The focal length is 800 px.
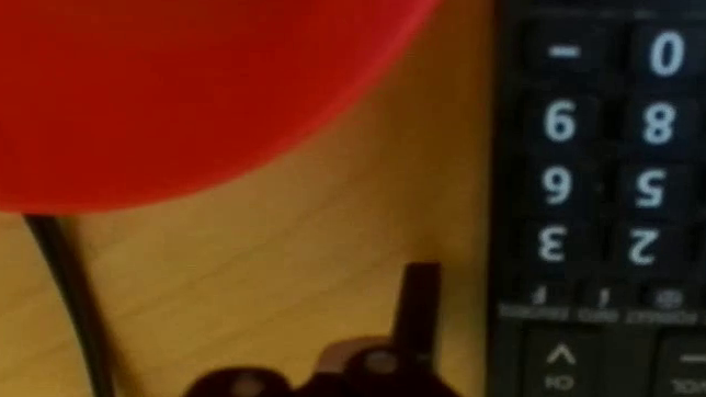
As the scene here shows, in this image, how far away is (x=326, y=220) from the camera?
0.171 metres

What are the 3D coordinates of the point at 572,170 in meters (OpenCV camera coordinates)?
(0.036, -0.005, 0.129)

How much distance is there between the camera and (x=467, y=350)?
0.179 metres

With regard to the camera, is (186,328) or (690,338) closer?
(690,338)

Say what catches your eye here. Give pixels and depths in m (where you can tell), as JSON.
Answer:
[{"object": "red bowl", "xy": [195, 63]}, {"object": "black remote", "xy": [657, 151], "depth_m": 0.125}]

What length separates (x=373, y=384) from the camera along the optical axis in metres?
0.114

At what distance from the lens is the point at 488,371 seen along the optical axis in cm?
14.9

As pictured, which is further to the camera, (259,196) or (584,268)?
(259,196)

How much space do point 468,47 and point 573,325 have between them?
54mm

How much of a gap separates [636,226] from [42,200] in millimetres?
91

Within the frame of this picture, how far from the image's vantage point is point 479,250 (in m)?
0.166

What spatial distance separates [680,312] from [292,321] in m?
0.087

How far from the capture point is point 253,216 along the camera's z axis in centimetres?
17.4

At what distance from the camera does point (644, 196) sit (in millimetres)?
129

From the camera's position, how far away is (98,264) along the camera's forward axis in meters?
0.184

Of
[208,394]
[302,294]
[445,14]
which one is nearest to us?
[208,394]

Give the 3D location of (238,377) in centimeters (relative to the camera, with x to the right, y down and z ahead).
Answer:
(-1.6, 2.5, 11.4)

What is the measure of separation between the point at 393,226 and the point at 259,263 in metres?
0.032
